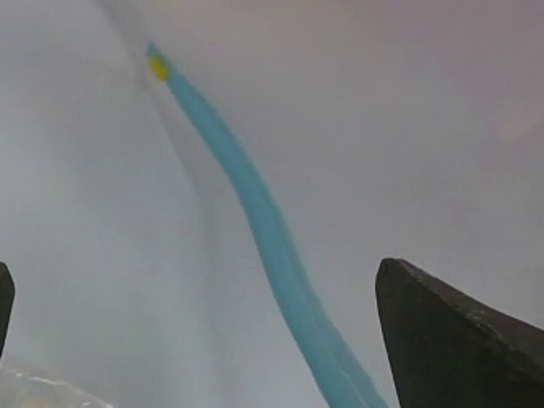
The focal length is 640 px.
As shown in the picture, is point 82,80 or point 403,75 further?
point 403,75

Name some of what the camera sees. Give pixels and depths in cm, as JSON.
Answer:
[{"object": "light-blue zipper", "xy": [267, 234], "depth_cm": 35.3}]

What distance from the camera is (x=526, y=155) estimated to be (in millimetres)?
463

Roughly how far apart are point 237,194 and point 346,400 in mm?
123

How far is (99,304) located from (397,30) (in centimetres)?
28.7

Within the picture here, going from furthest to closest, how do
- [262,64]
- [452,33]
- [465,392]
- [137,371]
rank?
[452,33] > [262,64] > [137,371] > [465,392]

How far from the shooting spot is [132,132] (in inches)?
13.42

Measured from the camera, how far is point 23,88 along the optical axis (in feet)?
1.062

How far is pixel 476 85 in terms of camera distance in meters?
0.469

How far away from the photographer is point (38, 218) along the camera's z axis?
30.2 centimetres

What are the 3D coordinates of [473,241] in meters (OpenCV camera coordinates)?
(0.125, 0.022, 0.414)

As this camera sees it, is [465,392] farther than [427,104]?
No

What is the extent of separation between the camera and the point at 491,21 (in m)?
0.502

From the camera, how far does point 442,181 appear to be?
422 mm

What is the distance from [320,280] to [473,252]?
0.366 ft

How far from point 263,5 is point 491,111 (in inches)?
6.98

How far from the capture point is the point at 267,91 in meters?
0.390

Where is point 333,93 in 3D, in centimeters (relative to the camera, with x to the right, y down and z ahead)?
(3.8, -7.1, 41.1)
